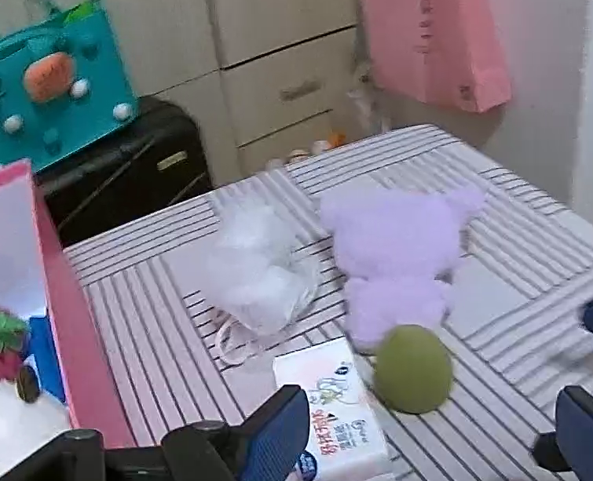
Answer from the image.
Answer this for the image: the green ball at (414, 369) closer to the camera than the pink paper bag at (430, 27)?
Yes
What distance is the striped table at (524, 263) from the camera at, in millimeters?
366 mm
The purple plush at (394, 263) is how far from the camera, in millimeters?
329 mm
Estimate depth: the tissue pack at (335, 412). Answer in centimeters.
27.2 cm
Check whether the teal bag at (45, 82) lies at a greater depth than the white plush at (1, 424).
Yes
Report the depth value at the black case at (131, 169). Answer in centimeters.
95.4 cm
